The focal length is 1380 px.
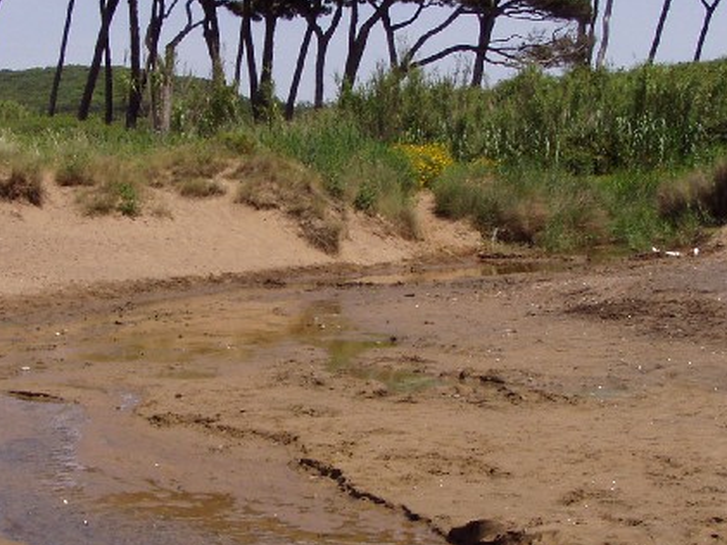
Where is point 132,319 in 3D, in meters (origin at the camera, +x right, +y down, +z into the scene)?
(-2.57, 0.53, 15.15)

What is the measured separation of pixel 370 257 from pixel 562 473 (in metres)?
14.5

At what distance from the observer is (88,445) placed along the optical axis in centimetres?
901

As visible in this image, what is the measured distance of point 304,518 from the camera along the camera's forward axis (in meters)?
7.45

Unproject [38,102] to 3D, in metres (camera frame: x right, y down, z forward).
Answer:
(-15.54, -8.17, 65.15)

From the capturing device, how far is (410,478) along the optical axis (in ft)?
26.2

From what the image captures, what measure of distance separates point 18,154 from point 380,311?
827cm

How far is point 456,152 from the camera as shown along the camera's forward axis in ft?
93.1

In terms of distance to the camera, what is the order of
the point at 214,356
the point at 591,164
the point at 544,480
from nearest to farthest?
the point at 544,480, the point at 214,356, the point at 591,164

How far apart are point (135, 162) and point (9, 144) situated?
2.02 metres

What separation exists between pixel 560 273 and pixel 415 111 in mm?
10908

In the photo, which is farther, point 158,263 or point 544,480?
point 158,263

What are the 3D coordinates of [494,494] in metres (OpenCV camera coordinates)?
(0.72, 1.22, 7.58)

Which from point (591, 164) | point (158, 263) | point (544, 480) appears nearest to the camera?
point (544, 480)

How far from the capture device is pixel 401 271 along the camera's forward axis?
69.0 feet

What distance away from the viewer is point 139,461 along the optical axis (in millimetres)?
8612

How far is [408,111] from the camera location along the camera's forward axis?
96.0 feet

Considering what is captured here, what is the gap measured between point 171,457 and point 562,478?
252 cm

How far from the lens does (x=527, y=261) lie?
2194 centimetres

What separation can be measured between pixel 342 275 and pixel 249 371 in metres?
8.88

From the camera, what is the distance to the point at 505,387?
33.7 feet

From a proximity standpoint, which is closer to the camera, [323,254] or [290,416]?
[290,416]

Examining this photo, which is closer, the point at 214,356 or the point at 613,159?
the point at 214,356
